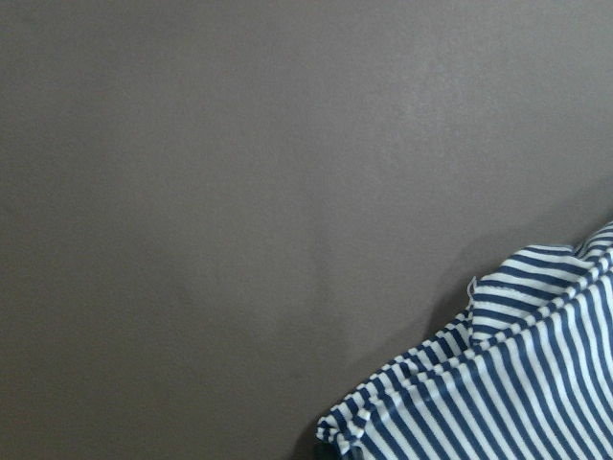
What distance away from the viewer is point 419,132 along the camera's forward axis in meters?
0.189

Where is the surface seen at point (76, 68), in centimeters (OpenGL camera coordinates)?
(-8.2, 5.9, -15.9)

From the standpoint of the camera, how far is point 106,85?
0.526 feet

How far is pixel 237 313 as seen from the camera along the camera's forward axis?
0.162m

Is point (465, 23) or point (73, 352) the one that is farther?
point (465, 23)

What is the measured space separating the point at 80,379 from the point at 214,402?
0.045 meters

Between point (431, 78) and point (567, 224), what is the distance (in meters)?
0.091

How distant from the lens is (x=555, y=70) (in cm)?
21.1

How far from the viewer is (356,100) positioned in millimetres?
184

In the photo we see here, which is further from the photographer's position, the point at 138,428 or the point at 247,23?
the point at 247,23

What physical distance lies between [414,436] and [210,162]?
12.3cm

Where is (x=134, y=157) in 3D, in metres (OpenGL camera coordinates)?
(-0.062, 0.027, -0.160)

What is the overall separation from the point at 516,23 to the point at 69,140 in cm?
20.1

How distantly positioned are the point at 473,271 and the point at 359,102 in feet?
0.281

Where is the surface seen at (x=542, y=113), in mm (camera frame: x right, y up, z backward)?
(109, 55, -207)

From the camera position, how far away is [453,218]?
188mm

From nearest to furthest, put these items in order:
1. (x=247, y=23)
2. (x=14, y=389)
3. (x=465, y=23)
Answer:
(x=14, y=389) → (x=247, y=23) → (x=465, y=23)

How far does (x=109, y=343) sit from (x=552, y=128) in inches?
8.18

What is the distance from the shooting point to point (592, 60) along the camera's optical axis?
0.218 m

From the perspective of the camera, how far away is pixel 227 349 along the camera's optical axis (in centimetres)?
16.0

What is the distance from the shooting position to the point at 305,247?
171 millimetres

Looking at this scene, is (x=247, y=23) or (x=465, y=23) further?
(x=465, y=23)

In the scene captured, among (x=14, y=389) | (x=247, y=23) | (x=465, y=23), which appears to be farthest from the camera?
(x=465, y=23)
